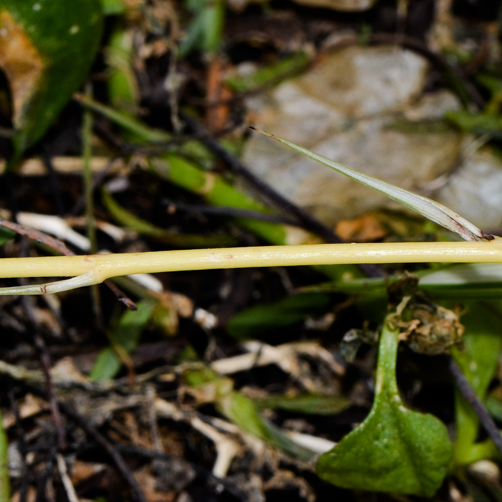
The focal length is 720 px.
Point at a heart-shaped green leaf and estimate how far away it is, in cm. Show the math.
Pixel: (390, 441)
Edge pixels: (385, 491), (398, 331)
Apparent size = √((398 - 385)² + (491 - 331)²) = 161 px
Real size ≈ 2.6 cm
Distance = focal length · real size / apparent size = 720 · 2.6 / 161 = 11.6 cm
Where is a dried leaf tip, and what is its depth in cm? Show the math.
Pixel: (397, 194)
Edge pixels: (250, 126), (492, 238)
Apparent size = √((492 - 250)² + (238 - 126)²) = 267 px
Real size ≈ 3.6 cm
Distance = focal length · real size / apparent size = 720 · 3.6 / 267 = 9.7 cm
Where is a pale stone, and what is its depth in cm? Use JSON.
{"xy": [372, 141], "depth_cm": 16.1}
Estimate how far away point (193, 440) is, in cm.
14.5
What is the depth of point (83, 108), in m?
0.15
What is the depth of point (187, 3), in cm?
16.8
